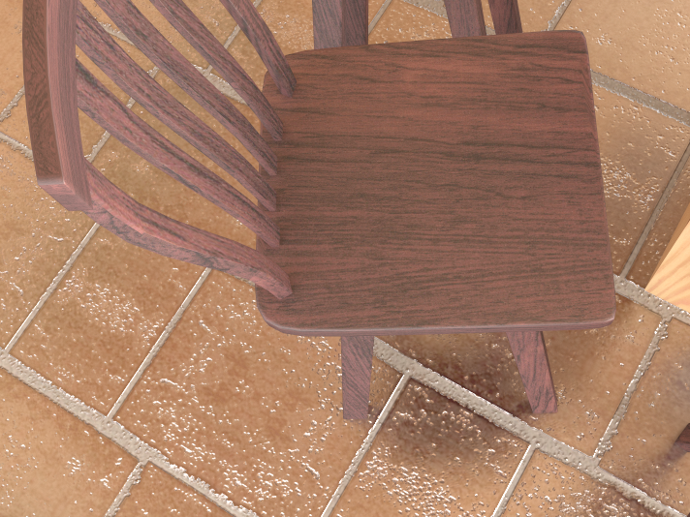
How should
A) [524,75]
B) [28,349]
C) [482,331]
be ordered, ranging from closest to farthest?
[482,331]
[524,75]
[28,349]

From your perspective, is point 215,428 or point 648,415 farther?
point 215,428

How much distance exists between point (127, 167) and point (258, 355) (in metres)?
0.59

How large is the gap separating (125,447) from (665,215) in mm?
1285

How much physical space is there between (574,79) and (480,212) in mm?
216

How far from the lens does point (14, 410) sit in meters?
1.94

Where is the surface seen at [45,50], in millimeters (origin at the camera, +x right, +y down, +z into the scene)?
(-214, -149, 624)

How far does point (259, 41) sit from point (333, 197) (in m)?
0.21

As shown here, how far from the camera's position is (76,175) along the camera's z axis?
0.61 m

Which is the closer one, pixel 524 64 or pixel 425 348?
pixel 524 64

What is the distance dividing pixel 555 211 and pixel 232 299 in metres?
1.08

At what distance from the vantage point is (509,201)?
3.38 ft

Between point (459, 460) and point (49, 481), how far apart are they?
0.88 m

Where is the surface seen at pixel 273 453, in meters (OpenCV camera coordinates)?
(-0.15, 0.41, 1.83)

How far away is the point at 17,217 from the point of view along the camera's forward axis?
6.89 ft

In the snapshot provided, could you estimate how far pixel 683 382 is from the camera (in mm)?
1756

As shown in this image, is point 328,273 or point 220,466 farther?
point 220,466

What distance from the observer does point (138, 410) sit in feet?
6.24

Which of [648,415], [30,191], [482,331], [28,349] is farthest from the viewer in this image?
[30,191]

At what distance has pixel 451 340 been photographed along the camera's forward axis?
185 cm

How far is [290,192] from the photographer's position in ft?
3.53

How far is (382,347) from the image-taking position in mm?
1871

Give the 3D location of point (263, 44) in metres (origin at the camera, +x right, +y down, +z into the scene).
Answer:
(-0.10, -0.25, 1.02)
